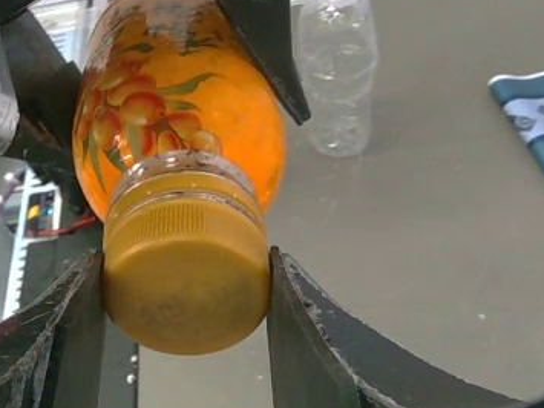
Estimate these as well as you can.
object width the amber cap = 3.6 cm.
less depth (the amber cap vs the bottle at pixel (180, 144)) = The amber cap.
